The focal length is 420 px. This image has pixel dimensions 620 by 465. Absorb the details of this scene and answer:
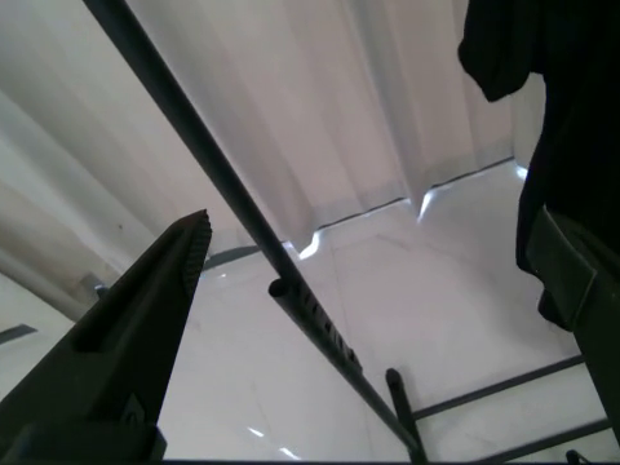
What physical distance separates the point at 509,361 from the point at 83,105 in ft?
4.009

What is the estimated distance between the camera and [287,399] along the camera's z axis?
1168 mm

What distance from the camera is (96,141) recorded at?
1.137 metres

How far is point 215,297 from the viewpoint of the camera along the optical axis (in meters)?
1.508

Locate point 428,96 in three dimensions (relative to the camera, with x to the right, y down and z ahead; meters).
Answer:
(0.333, -0.382, 1.161)

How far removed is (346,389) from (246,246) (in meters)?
0.658

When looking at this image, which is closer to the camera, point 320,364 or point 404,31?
point 404,31

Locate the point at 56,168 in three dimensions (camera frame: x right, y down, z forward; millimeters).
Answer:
(-654, -166, 1127)

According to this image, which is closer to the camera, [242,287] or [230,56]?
[230,56]

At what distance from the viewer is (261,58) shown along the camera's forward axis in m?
1.023

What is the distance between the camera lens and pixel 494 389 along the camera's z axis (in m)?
0.976

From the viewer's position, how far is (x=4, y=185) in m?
1.204

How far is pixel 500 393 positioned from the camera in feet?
3.175

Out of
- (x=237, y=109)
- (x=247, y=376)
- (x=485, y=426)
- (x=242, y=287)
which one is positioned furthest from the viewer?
(x=242, y=287)

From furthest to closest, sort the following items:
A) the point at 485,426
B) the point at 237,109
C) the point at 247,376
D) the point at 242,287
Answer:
1. the point at 242,287
2. the point at 247,376
3. the point at 237,109
4. the point at 485,426

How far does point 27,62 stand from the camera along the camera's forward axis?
962mm

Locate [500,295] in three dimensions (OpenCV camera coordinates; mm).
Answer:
(524, 172, 1120)

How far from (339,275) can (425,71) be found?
0.662m

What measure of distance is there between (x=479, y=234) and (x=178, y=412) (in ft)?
3.466

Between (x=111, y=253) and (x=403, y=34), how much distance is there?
105.6 cm

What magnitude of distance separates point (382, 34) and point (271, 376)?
0.971 meters

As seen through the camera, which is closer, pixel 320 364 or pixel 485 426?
pixel 485 426

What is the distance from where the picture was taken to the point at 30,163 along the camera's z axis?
3.555 ft
